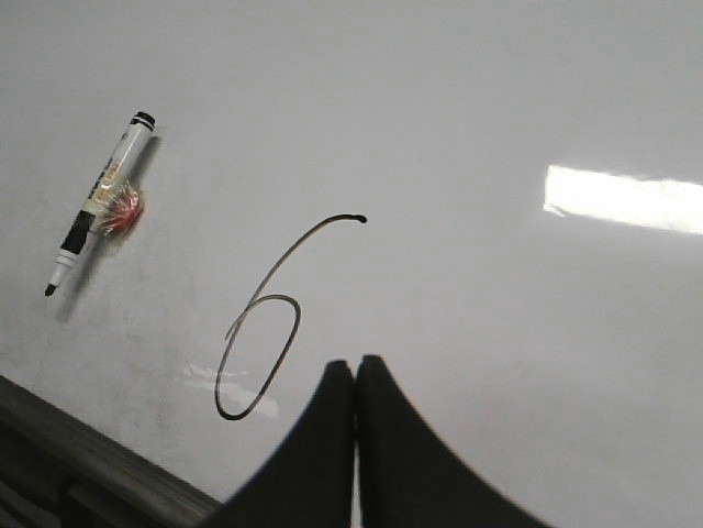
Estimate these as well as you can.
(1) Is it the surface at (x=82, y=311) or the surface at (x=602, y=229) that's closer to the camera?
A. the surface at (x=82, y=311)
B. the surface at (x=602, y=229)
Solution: B. the surface at (x=602, y=229)
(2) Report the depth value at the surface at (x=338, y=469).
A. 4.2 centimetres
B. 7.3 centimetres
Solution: B. 7.3 centimetres
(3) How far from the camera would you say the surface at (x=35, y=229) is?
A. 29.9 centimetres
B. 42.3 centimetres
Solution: B. 42.3 centimetres
